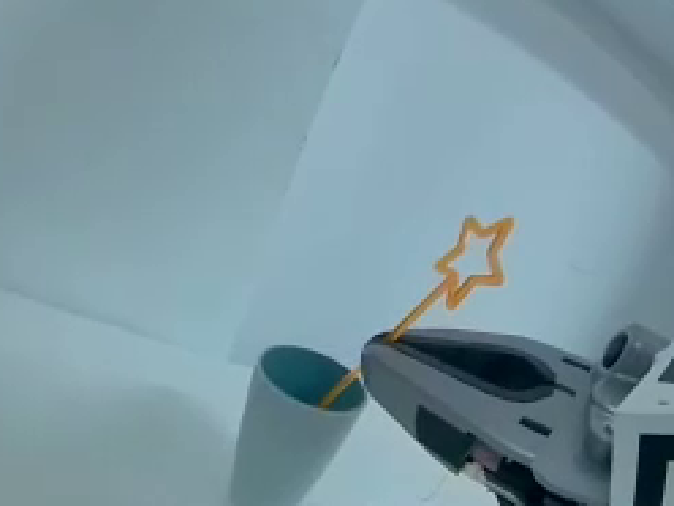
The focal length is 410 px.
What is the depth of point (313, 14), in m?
0.346
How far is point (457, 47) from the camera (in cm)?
52.9
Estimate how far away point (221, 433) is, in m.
0.358
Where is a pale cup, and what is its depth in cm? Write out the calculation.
Pixel: (289, 433)
Edge pixels: (239, 420), (335, 452)
Size in the image = √((335 − 239)² + (452 − 420)²) = 101 px
Real size ≈ 6.6 cm
Distance = focal length × real size ÷ size in the image = 410 × 6.6 ÷ 101 = 26.8 cm
